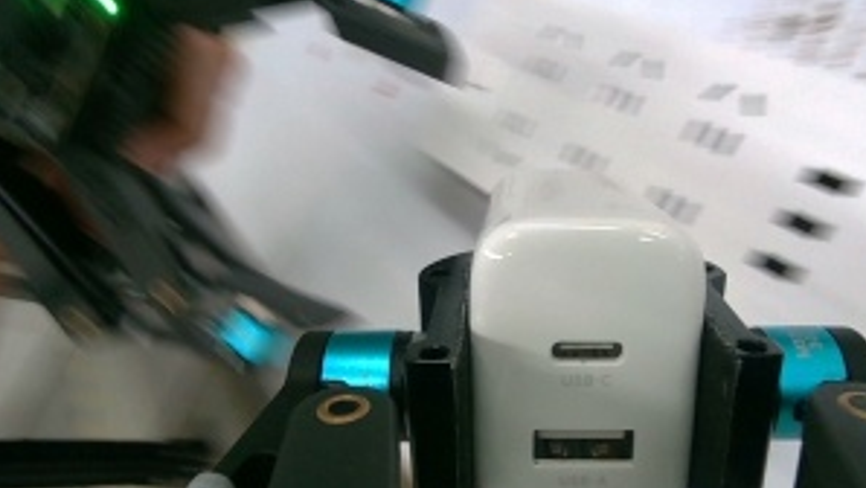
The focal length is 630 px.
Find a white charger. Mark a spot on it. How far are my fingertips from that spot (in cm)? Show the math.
Where the fingertips would meet: at (548, 303), depth ≈ 11.2 cm
White charger: at (588, 274), depth ≈ 8.2 cm
Forward = object depth - fingertip depth = 8.2 - 11.2 = -3.0 cm
Right of the fingertips ≈ 0.3 cm
Down from the fingertips ≈ -0.5 cm
Distance = √(forward² + right² + down²) = √((-3.0)² + 0.3² + (-0.5)²) = 3.1 cm
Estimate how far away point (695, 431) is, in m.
0.089
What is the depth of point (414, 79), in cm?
36.1
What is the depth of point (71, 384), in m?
2.146
